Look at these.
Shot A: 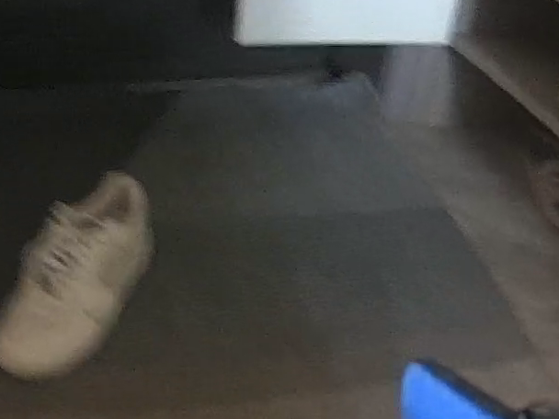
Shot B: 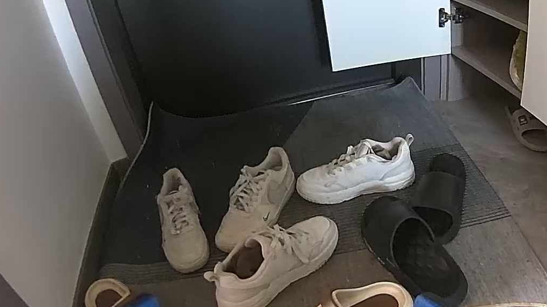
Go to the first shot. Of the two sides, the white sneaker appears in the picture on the left.
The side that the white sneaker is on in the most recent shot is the right.
